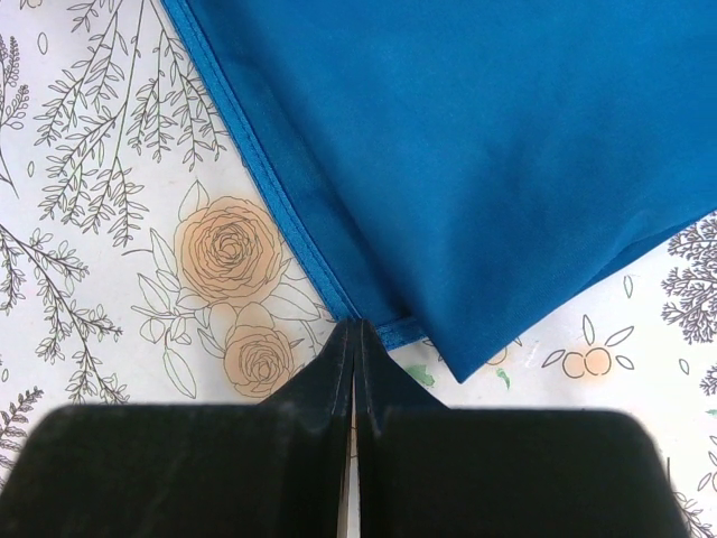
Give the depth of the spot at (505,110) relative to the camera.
14 centimetres, roughly.
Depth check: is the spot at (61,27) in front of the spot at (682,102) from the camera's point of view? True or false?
False.
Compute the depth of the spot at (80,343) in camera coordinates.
I'd estimate 17 centimetres.
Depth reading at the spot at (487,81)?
It's roughly 14 centimetres from the lens.
